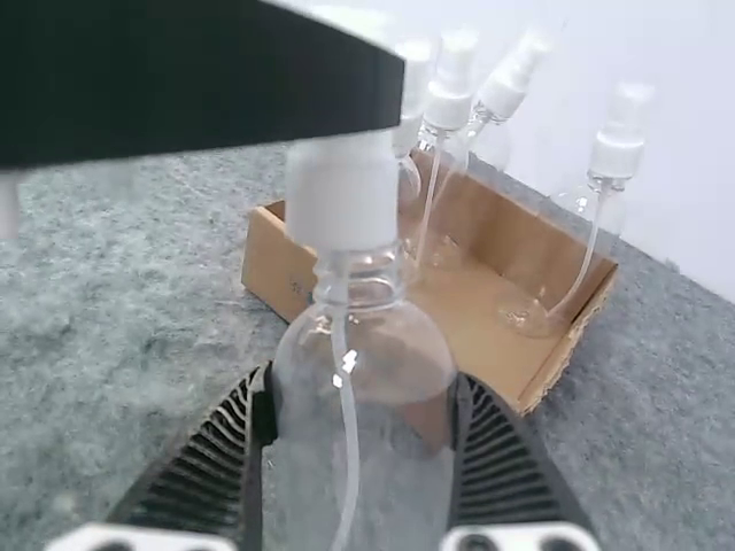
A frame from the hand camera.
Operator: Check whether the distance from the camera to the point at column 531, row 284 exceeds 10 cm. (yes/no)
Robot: Yes
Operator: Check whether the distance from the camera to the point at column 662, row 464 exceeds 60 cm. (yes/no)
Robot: No
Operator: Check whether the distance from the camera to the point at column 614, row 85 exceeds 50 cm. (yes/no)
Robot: No
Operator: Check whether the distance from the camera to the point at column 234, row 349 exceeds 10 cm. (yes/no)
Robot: Yes
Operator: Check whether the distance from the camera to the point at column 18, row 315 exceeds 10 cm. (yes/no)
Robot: Yes
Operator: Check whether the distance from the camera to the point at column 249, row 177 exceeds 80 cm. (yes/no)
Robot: No
